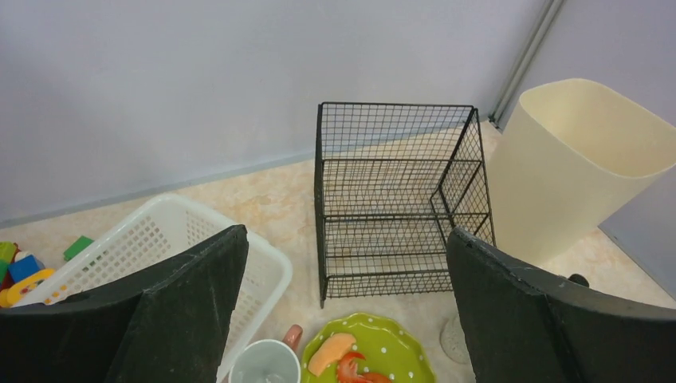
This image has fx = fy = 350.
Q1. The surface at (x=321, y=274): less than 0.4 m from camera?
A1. No

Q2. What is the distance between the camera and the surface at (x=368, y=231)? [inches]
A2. 26.0 in

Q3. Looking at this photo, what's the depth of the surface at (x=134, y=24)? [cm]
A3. 48.6 cm

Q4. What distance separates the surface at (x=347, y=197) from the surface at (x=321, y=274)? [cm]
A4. 19.3 cm

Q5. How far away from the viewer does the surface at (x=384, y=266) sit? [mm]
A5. 615 mm

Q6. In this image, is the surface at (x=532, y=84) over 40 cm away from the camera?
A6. Yes

